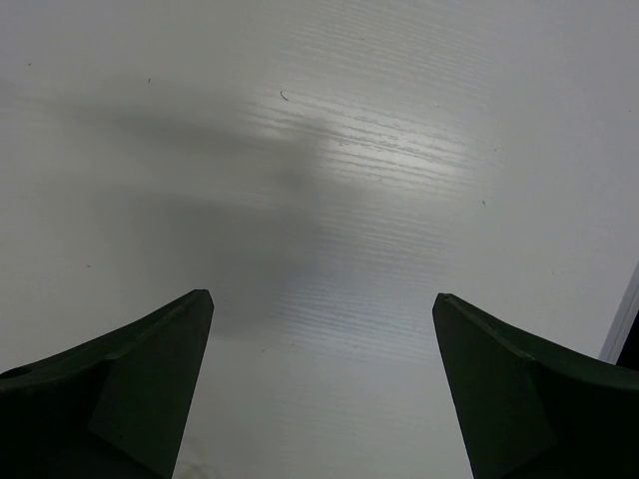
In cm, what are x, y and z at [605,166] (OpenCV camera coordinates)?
(17.3, -4.9, 24.2)

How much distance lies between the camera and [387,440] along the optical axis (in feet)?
0.926

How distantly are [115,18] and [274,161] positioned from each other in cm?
11.1

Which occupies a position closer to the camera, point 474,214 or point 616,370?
point 616,370

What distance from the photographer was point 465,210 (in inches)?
9.57

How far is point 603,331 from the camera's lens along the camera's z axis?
0.889ft

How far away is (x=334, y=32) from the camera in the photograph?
0.214m

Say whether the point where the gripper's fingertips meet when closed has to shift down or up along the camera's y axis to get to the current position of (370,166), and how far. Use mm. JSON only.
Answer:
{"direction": "up", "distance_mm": 68}

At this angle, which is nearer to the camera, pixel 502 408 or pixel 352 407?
pixel 502 408

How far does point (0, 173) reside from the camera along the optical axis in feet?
0.727

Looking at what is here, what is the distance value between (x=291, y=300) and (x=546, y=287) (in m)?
0.170

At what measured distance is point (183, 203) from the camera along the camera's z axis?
9.12 inches

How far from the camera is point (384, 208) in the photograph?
24.0cm

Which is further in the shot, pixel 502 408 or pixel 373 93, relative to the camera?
pixel 373 93

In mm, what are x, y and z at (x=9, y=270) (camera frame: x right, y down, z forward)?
(-193, 16, 236)

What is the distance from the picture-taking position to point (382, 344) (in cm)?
26.3

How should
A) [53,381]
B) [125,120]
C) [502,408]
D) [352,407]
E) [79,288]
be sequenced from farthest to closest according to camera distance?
[352,407] > [79,288] > [125,120] > [502,408] > [53,381]

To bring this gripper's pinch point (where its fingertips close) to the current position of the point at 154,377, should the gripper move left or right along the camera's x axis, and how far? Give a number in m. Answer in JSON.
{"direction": "left", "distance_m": 0.041}

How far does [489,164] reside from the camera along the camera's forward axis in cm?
23.7

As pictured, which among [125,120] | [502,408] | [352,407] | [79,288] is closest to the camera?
[502,408]

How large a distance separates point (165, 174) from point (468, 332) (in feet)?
0.620

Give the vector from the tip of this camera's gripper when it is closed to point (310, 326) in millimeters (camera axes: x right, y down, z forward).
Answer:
(-8, 32, 107)

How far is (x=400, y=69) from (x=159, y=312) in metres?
0.183

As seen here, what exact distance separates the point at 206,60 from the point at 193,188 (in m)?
0.071

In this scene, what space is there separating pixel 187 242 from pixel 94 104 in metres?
0.092

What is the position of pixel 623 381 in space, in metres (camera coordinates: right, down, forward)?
(0.050, 0.023, 0.065)

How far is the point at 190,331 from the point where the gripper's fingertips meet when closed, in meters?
0.048
